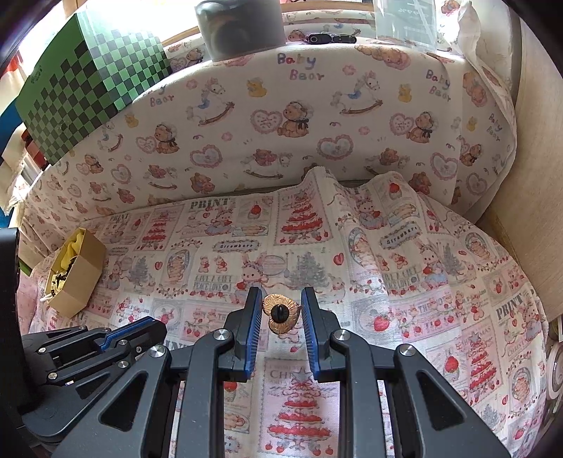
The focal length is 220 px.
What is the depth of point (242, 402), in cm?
11.4
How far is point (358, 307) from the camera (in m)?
0.14
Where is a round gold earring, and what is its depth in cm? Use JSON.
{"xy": [282, 310], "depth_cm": 11.8}
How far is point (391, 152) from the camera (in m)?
0.19
